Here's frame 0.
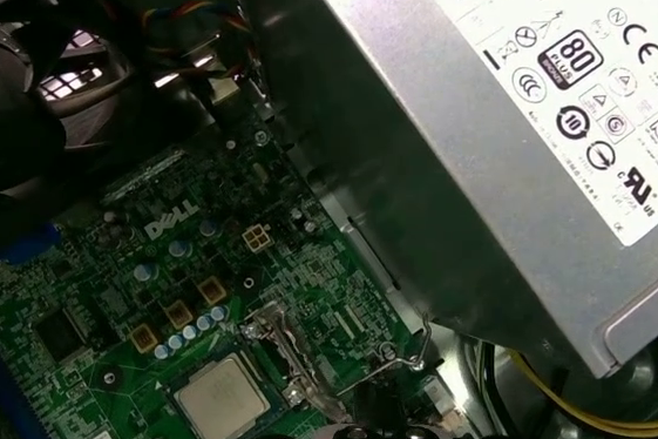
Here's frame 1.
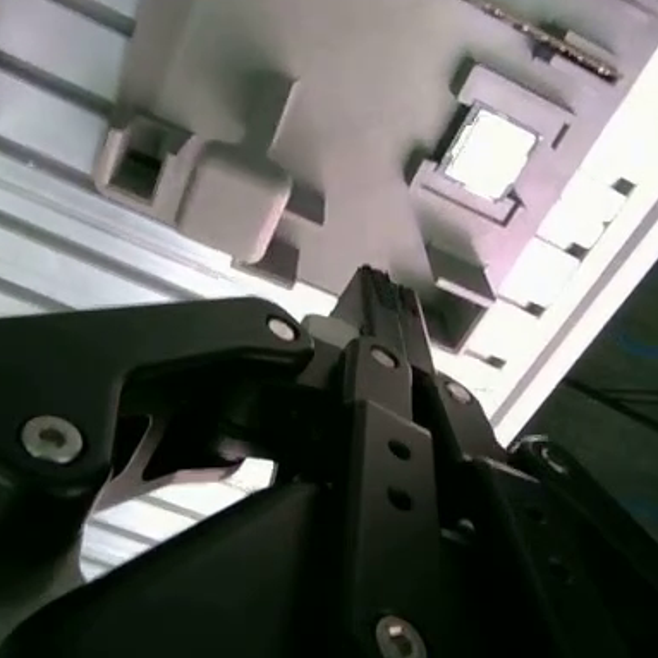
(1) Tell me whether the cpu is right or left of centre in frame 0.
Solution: Left
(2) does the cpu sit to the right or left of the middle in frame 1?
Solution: Right
